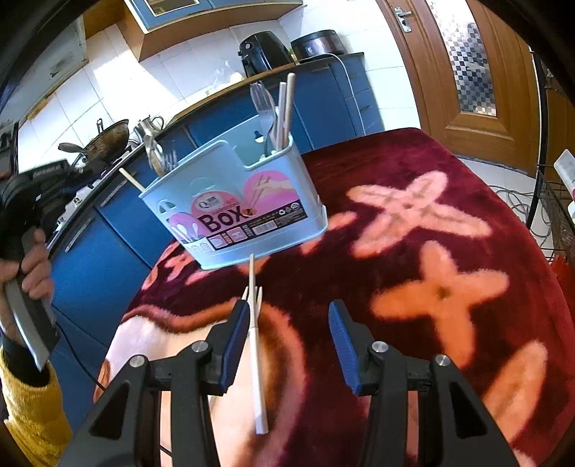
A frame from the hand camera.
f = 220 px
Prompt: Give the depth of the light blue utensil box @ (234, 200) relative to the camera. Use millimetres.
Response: Around 214mm.

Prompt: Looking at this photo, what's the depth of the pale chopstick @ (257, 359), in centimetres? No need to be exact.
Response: I'd estimate 16cm.

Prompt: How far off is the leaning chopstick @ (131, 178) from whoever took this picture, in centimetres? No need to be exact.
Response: The camera is 22cm from the leaning chopstick @ (131, 178).

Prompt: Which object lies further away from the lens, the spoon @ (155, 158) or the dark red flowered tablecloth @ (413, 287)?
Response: The spoon is deeper.

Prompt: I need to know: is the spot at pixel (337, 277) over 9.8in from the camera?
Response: No.

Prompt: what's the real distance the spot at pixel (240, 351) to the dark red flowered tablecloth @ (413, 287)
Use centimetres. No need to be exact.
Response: It comes to 13cm.

